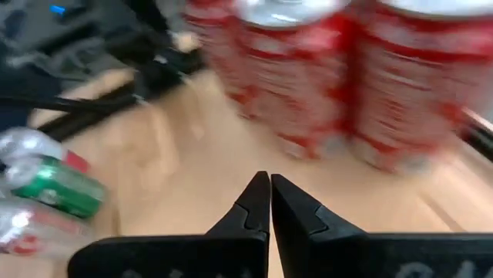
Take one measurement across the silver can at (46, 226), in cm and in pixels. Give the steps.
Real size ≈ 6.6 cm
Edges: (43, 257), (48, 207)
Size in pixels = √((48 - 43)² + (257 - 207)²) = 50 px
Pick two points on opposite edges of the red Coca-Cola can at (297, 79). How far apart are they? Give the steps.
Real size ≈ 5.4 cm
Edges: (253, 79), (346, 79)
Size in pixels = 346 - 253 = 93 px
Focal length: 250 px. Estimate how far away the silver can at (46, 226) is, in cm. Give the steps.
Distance = focal length × real size / size in pixels = 250 × 6.6 / 50 = 33.0 cm
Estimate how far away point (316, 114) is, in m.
0.155
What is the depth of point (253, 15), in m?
0.125
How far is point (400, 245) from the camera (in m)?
0.035
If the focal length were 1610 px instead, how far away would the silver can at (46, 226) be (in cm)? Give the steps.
Distance = focal length × real size / size in pixels = 1610 × 6.6 / 50 = 212.5 cm
